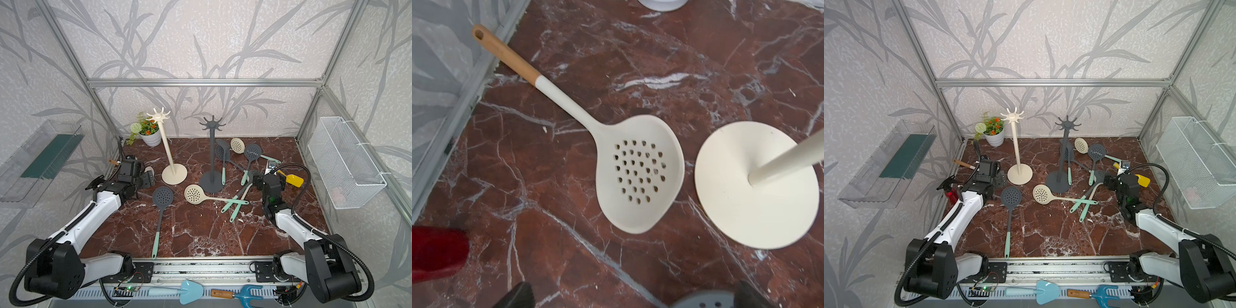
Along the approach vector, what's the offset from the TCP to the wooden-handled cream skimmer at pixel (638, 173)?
147 mm
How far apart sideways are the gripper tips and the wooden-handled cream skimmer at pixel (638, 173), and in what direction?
right 4 mm
